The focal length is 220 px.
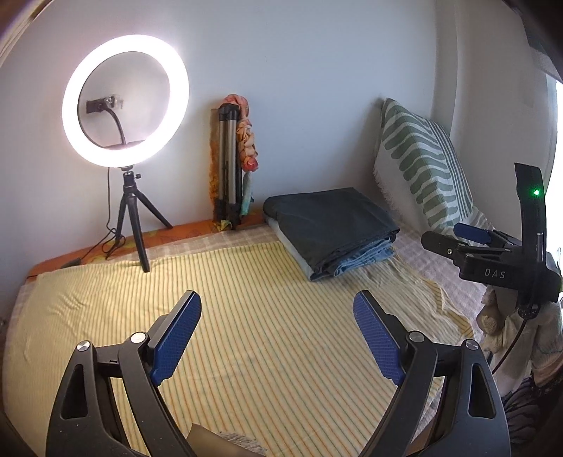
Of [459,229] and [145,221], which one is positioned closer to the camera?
[459,229]

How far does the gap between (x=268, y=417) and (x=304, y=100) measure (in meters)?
0.673

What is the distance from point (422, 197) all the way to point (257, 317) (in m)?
0.637

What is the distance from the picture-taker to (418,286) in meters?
0.392

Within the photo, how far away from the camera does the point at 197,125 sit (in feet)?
1.396

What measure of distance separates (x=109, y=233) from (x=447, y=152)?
128.5cm

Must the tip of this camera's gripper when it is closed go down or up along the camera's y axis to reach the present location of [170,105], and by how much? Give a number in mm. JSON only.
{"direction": "up", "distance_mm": 261}

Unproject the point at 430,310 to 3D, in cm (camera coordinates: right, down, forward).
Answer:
(30.2, 15.7, 33.3)

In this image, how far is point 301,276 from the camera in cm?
40.8

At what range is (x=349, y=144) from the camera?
67.3 cm

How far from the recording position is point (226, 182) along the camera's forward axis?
0.480 m

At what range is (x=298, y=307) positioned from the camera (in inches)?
13.57

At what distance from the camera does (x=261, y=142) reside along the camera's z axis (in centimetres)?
52.9

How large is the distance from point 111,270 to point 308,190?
604 mm

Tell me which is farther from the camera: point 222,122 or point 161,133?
point 222,122

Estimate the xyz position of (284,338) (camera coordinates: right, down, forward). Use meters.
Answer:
(0.009, 0.157, 0.295)

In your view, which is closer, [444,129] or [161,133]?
[161,133]

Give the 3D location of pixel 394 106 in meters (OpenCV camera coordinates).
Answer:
(0.407, -0.441, 0.590)

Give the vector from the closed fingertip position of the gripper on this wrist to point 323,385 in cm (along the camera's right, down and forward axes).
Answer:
(6.0, 16.8, 10.1)

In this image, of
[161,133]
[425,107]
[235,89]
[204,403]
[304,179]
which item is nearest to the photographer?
[204,403]

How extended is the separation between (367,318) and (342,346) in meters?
0.237

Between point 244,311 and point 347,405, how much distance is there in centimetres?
21.4

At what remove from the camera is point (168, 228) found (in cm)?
51.2

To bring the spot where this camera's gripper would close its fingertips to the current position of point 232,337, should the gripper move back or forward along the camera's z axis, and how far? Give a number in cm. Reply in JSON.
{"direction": "forward", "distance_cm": 15.5}

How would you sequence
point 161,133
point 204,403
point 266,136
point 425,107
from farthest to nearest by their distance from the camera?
point 425,107, point 266,136, point 161,133, point 204,403

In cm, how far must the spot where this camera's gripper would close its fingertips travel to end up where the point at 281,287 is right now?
25.8

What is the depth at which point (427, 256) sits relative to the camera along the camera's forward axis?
0.493m
